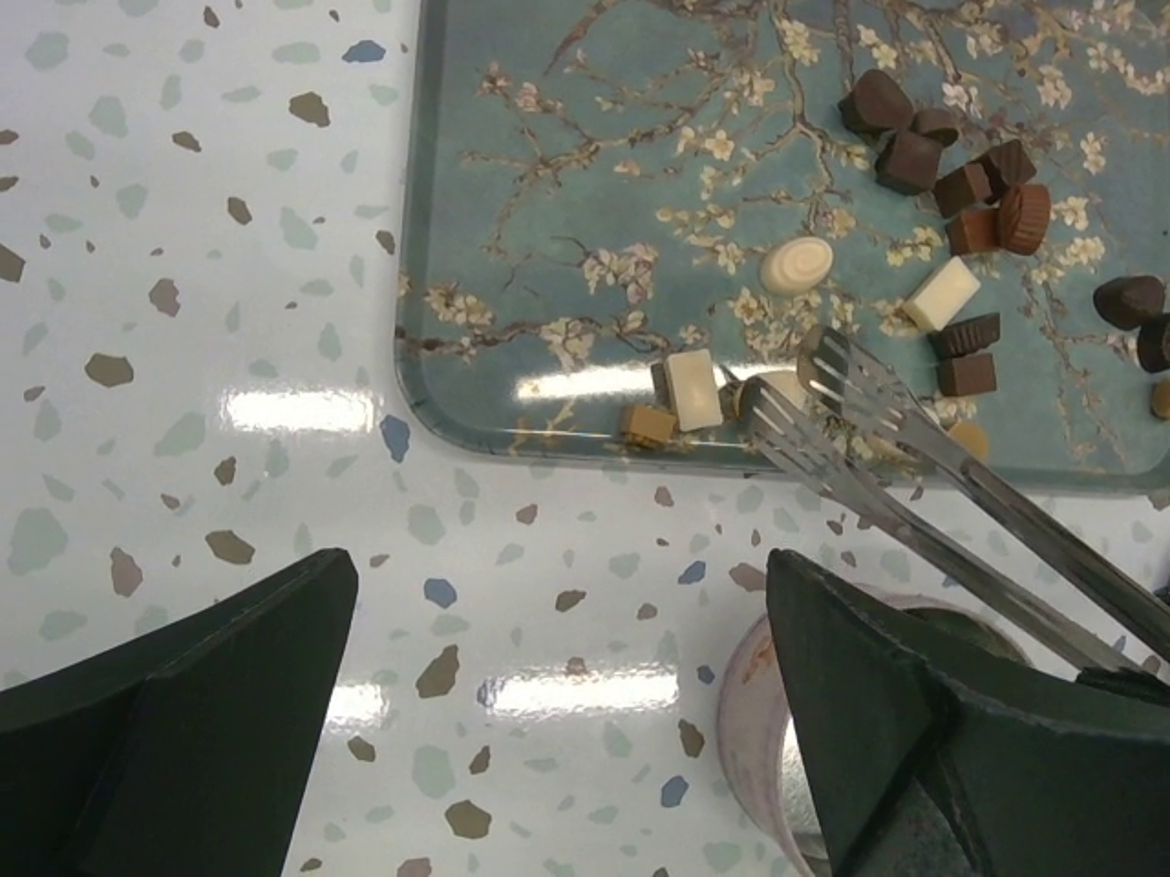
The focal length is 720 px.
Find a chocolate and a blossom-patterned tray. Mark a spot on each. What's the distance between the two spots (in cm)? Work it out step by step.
Chocolate: pixel (1127, 302), depth ≈ 38.8 cm
Blossom-patterned tray: pixel (618, 150), depth ≈ 35.0 cm
Gap in the image plane ≈ 28.9 cm
Depth gap = 38.8 - 35.0 = 3.8 cm
Distance = sqrt(gap in the image plane^2 + depth gap^2) = sqrt(28.9^2 + 3.8^2) = 29.1 cm
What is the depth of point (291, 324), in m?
0.320
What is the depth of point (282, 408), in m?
0.316
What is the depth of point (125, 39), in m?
0.315
